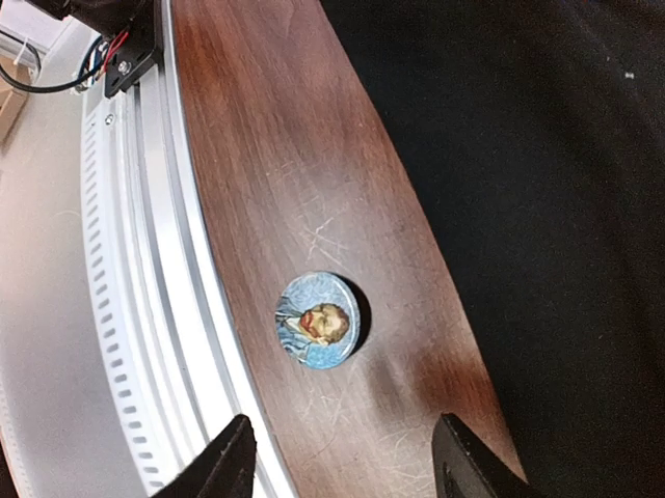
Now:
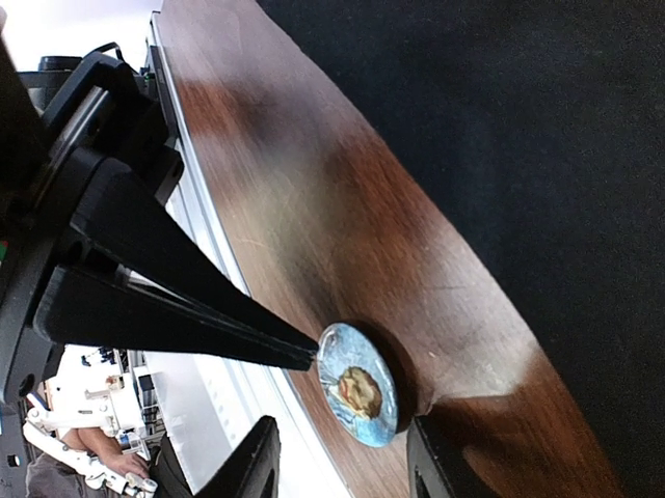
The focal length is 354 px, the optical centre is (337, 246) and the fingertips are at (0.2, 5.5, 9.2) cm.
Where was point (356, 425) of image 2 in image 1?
[308, 350]
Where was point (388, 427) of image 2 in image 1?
[345, 351]
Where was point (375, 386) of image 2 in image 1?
[345, 318]
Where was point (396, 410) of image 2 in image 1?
[357, 337]
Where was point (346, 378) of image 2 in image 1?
[314, 311]
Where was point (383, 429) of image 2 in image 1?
[340, 352]
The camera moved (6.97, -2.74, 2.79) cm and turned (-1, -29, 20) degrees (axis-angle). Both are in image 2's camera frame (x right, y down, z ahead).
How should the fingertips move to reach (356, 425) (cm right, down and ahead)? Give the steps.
In image 1: (308, 350)
Lens distortion: noticeable, but triangulation still works here
Without the rotation = (308, 350) rotated by (1, 29, -20) degrees = (536, 326)
Disparity in x = 536 − 356 = 180 px
Pixels from centre = 536 − 337 = 199 px
Depth = (focal length × move right − pixels from centre × move ahead) / disparity = (354 × 6.97 − 199 × 2.79) / 180 = (2467.38 − 555.21) / 180 = 1912.17 / 180 = 10.6 cm
Right of the camera ≈ 0.6 cm
Down from the camera ≈ 5.8 cm
From the fingertips = (right, down, depth) − fingertips = (0.6, 5.8, 10.6) − (0.2, 5.5, 9.2) = (0.4, 0.3, 1.4) cm
Between the fingers? maybe
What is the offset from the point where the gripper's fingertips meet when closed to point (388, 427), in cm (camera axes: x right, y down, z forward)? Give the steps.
In image 1: (345, 351)
Lens distortion: noticeable, but triangulation still works here
Without the rotation = (345, 351) rotated by (1, 29, -20) degrees = (584, 317)
Disparity in x = 584 − 388 = 196 px
Pixels from centre = 584 − 337 = 247 px
Depth = (focal length × move right − pixels from centre × move ahead) / disparity = (354 × 6.97 − 247 × 2.79) / 196 = (2467.38 − 689.13) / 196 = 1778.25 / 196 = 9.1 cm
Right of the camera ≈ 1.4 cm
Down from the camera ≈ 5.2 cm
From the fingertips = (right, down, depth) − fingertips = (1.4, 5.2, 9.1) − (0.2, 5.5, 9.2) = (1.2, -0.3, -0.1) cm
Between the fingers? yes
